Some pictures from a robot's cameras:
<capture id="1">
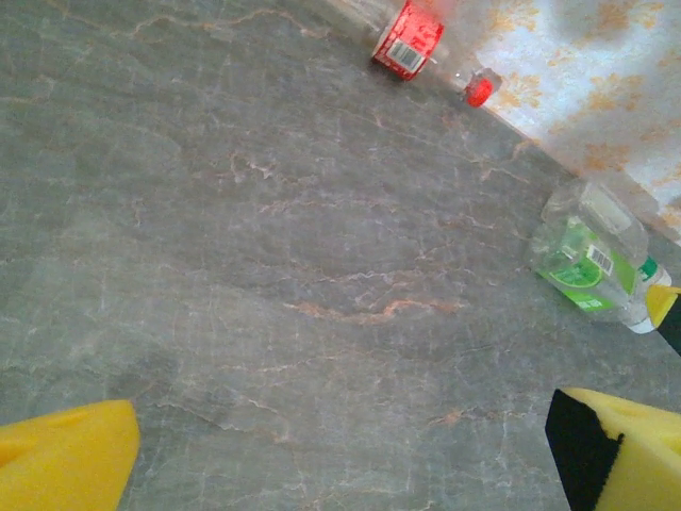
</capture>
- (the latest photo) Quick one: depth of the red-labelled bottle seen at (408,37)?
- Seen from the camera, the red-labelled bottle seen at (408,37) lies at a depth of 397mm.
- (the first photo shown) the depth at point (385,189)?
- The range from the camera to point (385,189) is 410mm.
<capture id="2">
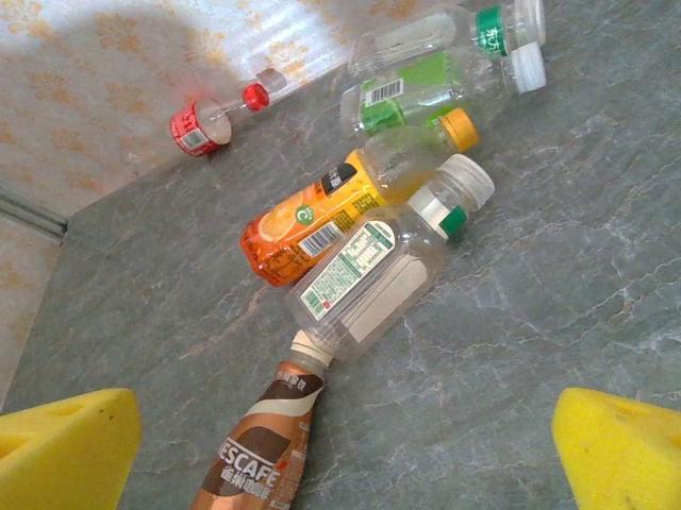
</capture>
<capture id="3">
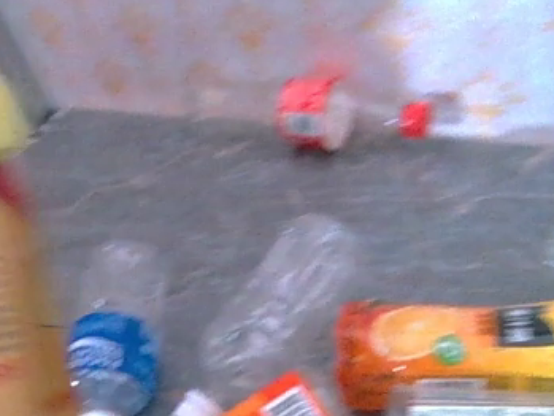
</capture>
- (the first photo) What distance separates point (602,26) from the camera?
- The z-distance from the camera to point (602,26) is 381mm.
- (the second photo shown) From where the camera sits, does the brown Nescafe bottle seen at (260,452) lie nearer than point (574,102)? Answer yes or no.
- yes
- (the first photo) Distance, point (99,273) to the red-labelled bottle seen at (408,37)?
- distance from point (99,273) to the red-labelled bottle seen at (408,37) is roughly 339mm
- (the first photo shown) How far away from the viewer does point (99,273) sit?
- Point (99,273) appears at a camera distance of 297mm.
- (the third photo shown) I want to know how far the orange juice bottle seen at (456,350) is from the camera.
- The camera sees the orange juice bottle seen at (456,350) at a depth of 336mm.
